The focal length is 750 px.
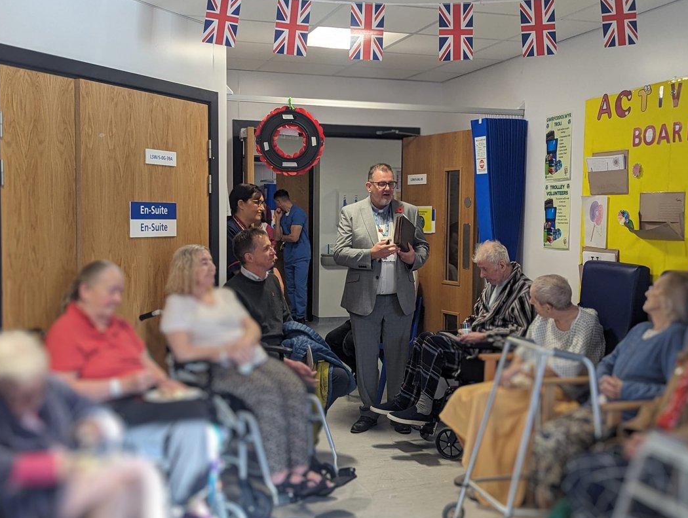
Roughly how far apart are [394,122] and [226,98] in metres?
2.70

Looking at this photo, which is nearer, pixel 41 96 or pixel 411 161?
pixel 41 96

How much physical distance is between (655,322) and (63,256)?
2912 mm

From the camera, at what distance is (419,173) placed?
6.73m

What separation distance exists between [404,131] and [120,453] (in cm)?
558

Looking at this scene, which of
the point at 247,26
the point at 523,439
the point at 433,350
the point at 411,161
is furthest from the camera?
the point at 411,161

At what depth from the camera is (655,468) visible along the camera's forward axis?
7.51 ft

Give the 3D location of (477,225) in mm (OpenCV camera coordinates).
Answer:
(1079, -270, 6044)

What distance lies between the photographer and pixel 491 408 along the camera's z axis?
3.44 meters

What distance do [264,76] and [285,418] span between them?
4.45 m

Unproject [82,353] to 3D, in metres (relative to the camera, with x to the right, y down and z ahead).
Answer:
(-0.99, 0.36, 2.82)

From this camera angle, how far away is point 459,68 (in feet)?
21.8

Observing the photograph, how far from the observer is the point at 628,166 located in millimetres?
4778

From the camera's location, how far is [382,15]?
418 cm

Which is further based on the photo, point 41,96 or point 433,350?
point 433,350

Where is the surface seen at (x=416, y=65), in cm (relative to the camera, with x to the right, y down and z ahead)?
(63, -169, 654)

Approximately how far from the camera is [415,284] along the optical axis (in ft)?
16.4

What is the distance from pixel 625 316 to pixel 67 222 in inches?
120

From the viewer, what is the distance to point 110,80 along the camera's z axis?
13.4 feet

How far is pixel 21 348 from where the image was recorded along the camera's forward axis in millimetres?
2077

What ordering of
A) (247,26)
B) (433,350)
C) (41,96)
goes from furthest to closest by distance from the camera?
(247,26) > (433,350) > (41,96)

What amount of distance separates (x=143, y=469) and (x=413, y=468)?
98.7 inches

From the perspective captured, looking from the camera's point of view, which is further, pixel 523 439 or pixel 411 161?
pixel 411 161
